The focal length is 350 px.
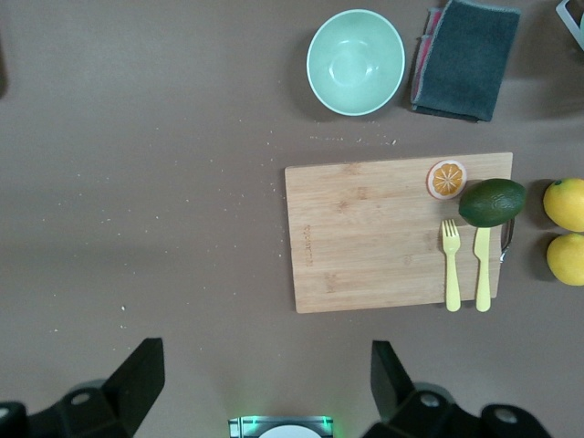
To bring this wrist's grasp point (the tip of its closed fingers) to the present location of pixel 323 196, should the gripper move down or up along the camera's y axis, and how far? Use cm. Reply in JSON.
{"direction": "up", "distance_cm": 9.4}

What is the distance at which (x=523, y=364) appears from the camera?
62.7cm

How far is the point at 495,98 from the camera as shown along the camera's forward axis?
1.560ft

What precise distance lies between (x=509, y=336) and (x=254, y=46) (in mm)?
625

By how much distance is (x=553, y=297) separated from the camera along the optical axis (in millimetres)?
587

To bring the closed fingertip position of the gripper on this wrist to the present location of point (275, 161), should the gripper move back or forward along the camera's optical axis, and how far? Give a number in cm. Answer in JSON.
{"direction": "forward", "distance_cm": 35.1}

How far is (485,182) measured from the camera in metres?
0.477

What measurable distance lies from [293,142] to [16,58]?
1.270ft

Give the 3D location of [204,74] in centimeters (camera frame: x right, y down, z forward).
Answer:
(-12.2, -19.9, 47.9)

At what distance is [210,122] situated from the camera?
0.498m

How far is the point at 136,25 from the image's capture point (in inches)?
18.10

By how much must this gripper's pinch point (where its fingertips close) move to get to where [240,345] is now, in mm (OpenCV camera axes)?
(-82, 156, 445)

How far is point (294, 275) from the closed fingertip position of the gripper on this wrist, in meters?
0.391

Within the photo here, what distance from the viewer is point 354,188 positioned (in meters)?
0.513

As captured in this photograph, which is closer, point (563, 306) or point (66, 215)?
point (66, 215)

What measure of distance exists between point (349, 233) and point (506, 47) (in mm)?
324

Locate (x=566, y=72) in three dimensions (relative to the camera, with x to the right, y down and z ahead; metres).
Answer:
(0.376, -0.205, 0.484)

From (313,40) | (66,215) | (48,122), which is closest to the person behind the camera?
(313,40)

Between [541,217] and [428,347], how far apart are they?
28.0 cm

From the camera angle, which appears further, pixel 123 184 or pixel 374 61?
pixel 123 184

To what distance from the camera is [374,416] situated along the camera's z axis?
2.161ft

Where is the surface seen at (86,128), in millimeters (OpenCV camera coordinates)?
(-296, -131, 498)

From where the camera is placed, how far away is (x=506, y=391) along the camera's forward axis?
2.112 ft

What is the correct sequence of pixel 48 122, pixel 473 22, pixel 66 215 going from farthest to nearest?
pixel 66 215, pixel 48 122, pixel 473 22

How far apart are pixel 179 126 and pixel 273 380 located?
45.8 cm

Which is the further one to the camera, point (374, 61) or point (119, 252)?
point (119, 252)

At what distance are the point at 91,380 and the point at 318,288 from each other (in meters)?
0.444
